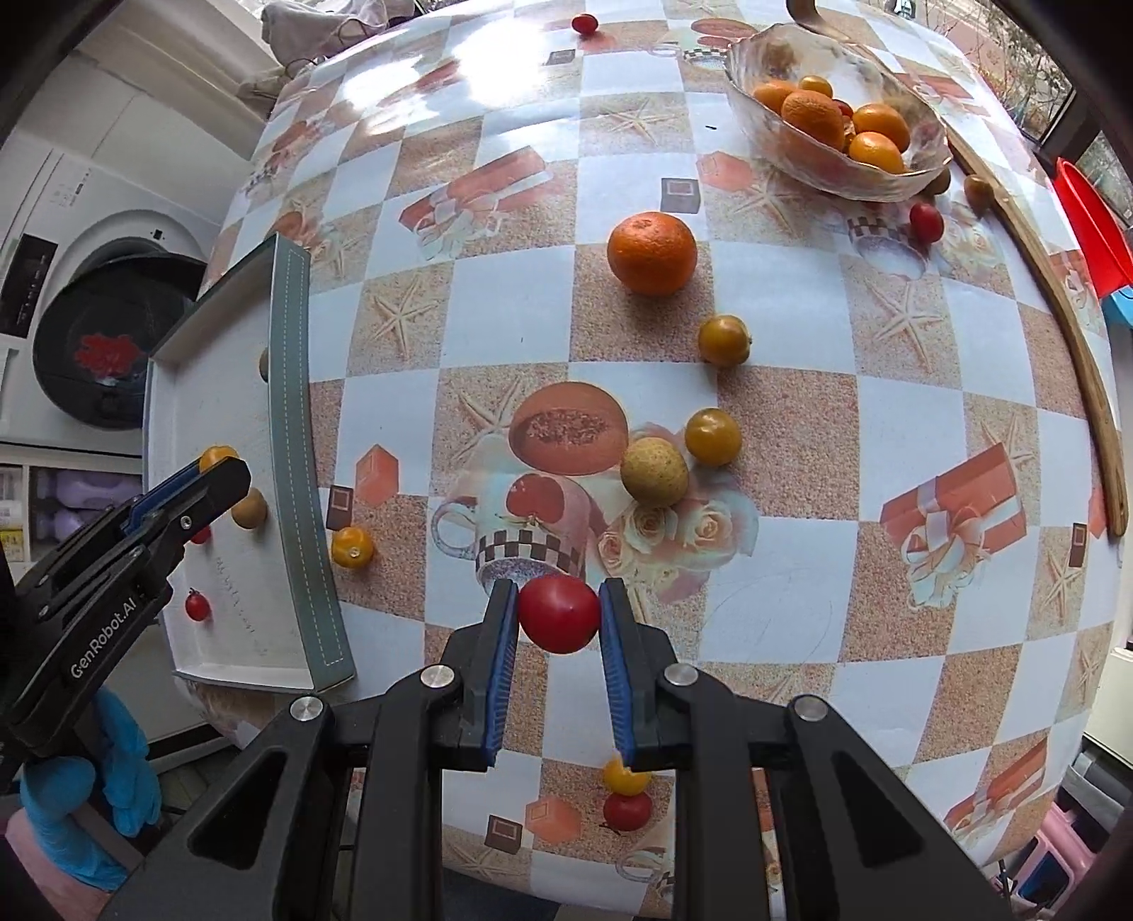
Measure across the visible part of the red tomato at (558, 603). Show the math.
Actual size ~ 2.1 cm
Opposite edges: (558, 574), (558, 653)
Size in pixels = 653 - 574 = 79 px
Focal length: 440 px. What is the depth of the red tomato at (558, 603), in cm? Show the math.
Depth = focal length * actual size / size in pixels = 440 * 2.1 / 79 = 11.7 cm
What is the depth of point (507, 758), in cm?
18.9
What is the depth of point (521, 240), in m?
0.200
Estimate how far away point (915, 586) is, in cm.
14.3
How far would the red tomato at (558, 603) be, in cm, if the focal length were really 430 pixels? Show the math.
Depth = focal length * actual size / size in pixels = 430 * 2.1 / 79 = 11.4 cm
